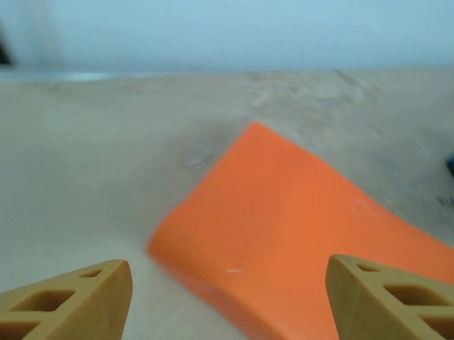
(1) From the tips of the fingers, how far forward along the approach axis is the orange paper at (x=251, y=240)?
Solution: 8.8 cm forward.
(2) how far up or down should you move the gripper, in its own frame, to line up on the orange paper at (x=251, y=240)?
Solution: Go 6.3 cm down.
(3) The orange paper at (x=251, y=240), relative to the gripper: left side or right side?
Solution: I'd say right.
